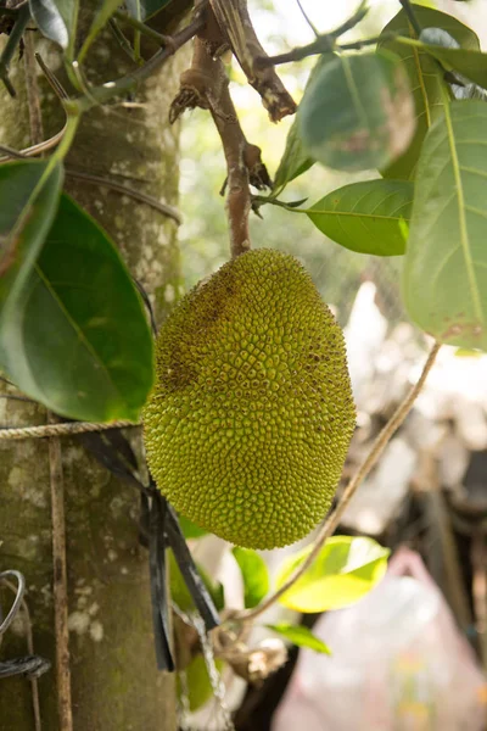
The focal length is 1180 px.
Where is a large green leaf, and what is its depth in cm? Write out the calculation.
Location: (421, 77)
Endpoints: (407, 179), (432, 9)
Apparent size = sqrt((432 - 407)^2 + (179 - 9)^2) = 172 px
True size ≈ 15.9 cm
Depth = focal length * true size / apparent size = 1180 * 15.9 / 172 = 109.1 cm
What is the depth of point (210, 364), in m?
1.11
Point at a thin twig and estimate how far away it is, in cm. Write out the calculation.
Location: (346, 491)
Endpoints: (248, 620), (438, 345)
Apparent size = sqrt((438 - 248)^2 + (620 - 345)^2) = 334 px
True size ≈ 35.2 cm
Depth = focal length * true size / apparent size = 1180 * 35.2 / 334 = 124.4 cm
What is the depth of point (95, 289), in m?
0.88
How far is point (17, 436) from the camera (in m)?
1.14
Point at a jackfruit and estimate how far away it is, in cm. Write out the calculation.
Location: (251, 402)
Endpoints: (246, 546), (256, 251)
Apparent size = sqrt((256 - 246)^2 + (546 - 251)^2) = 295 px
True size ≈ 27.8 cm
Depth = focal length * true size / apparent size = 1180 * 27.8 / 295 = 111.2 cm
